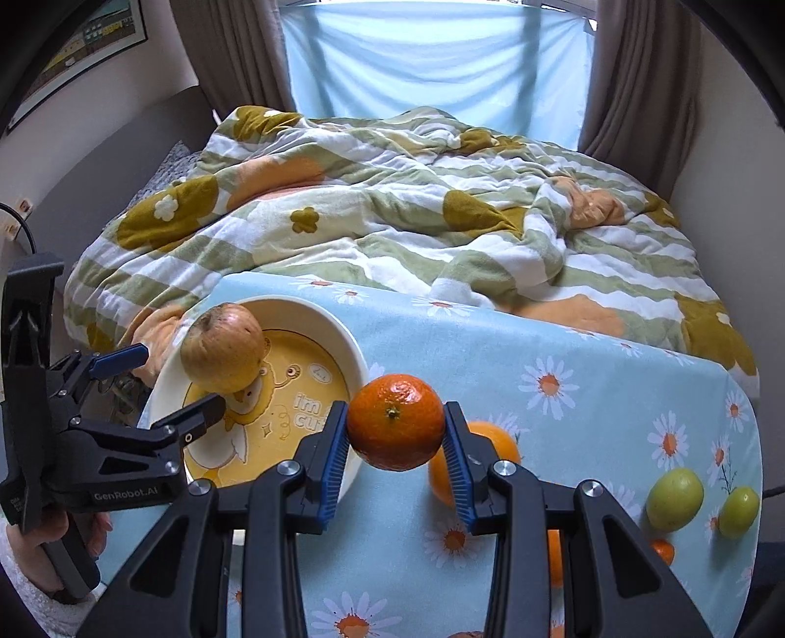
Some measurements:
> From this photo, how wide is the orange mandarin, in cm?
3.4
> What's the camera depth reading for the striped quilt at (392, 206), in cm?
59.8
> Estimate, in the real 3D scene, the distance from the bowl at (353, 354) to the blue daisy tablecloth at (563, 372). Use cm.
17.4
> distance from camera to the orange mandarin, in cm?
9.6
